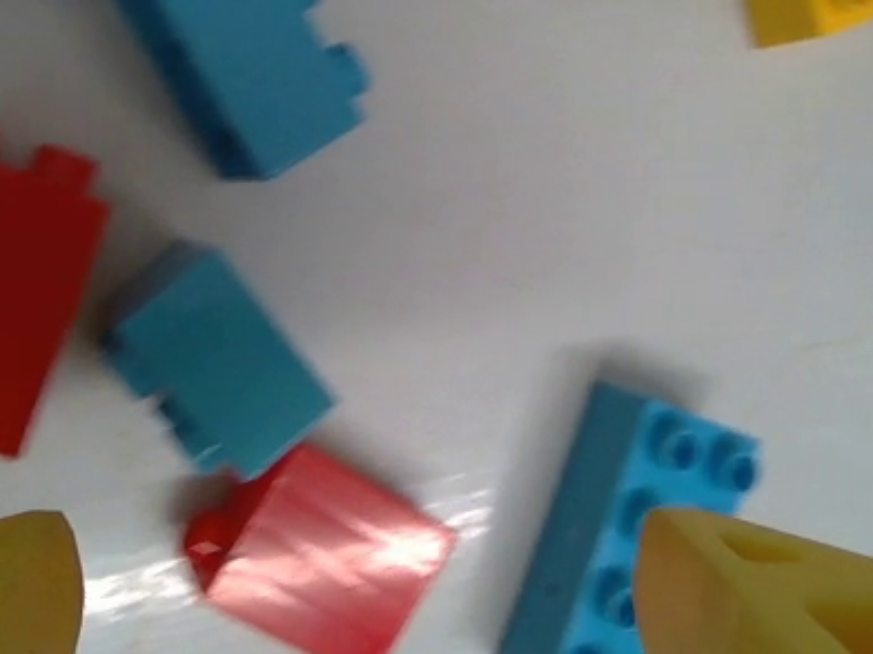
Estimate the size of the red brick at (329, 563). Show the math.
Actual span ≈ 4.1 cm
Edge pixels: (222, 499), (412, 614)
Span in the image = sqrt((412 - 222)^2 + (614 - 499)^2) = 222 px
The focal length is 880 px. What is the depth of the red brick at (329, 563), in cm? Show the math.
Distance = focal length * actual span / span in the image = 880 * 4.1 / 222 = 16.3 cm
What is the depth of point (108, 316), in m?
0.155
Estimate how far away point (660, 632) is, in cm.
8.8
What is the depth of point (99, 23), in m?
0.152
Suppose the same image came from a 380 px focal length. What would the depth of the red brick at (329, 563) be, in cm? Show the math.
Distance = focal length * actual span / span in the image = 380 * 4.1 / 222 = 7.0 cm
